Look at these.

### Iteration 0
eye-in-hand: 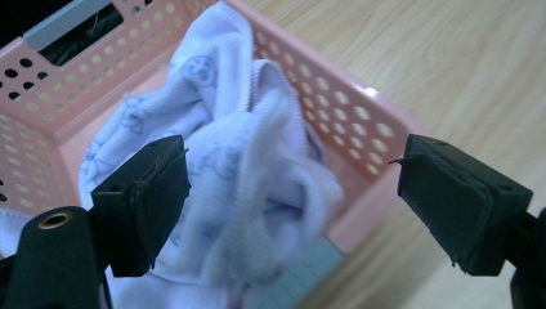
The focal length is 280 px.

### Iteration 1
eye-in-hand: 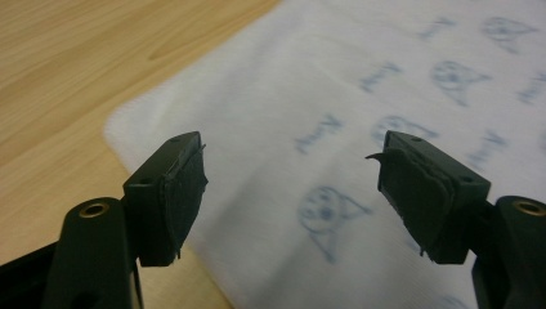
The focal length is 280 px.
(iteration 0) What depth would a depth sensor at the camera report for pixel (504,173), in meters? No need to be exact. 0.18 m
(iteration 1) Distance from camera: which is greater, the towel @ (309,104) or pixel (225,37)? pixel (225,37)

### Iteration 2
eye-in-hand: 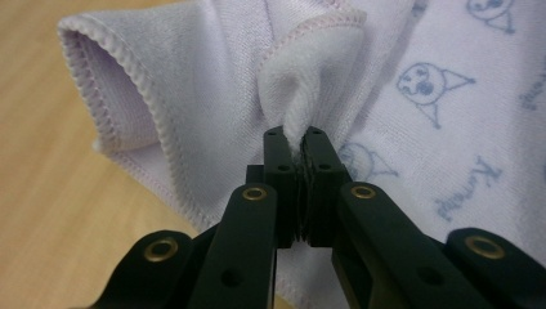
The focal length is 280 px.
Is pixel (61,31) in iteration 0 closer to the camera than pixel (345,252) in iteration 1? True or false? false

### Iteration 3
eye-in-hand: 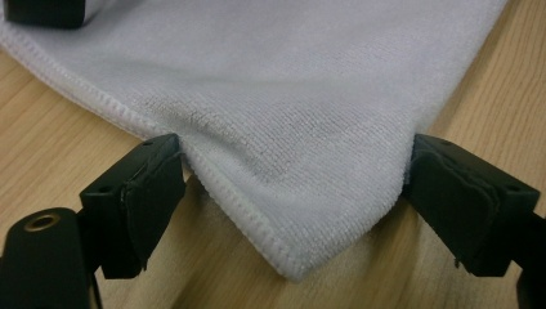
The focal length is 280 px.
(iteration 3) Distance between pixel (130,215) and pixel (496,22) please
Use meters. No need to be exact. 0.18 m
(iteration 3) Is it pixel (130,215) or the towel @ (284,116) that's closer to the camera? pixel (130,215)
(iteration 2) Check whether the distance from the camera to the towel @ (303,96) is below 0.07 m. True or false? false
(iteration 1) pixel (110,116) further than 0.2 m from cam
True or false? false
